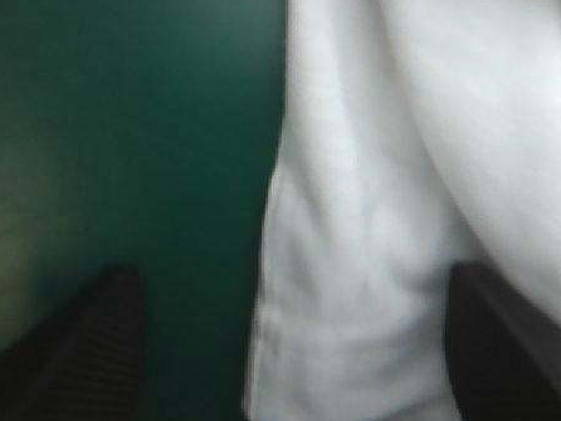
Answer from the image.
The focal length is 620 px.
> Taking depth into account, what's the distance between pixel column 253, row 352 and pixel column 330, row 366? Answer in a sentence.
That's roughly 1.5 centimeters.
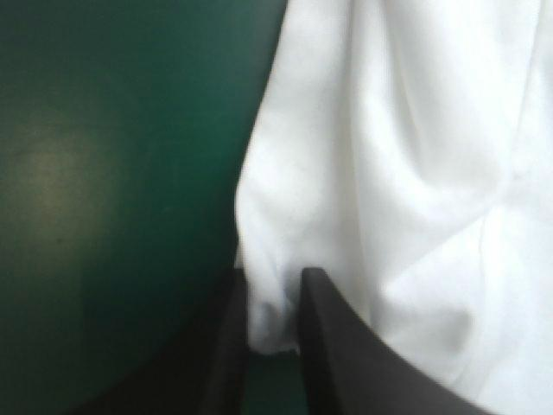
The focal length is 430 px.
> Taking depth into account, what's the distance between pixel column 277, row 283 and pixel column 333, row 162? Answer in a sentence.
That's roughly 3.8 centimeters.
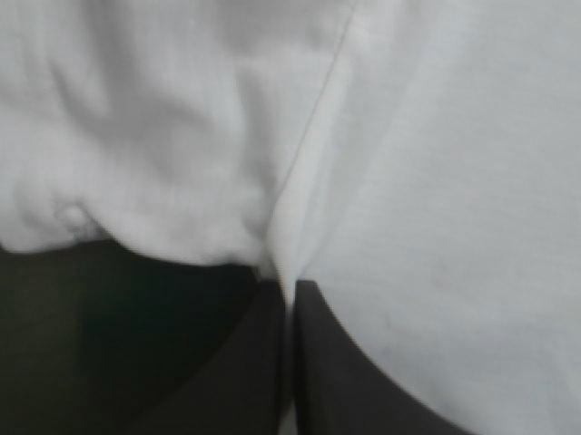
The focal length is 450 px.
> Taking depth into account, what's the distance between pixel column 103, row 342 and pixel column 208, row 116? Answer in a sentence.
That's roughly 6.7 centimeters.
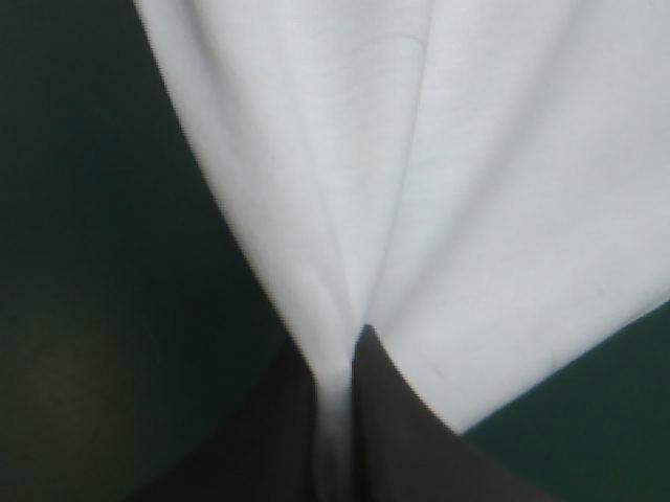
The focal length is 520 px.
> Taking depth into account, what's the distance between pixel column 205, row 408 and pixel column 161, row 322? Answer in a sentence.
That's roughly 3.7 centimeters.
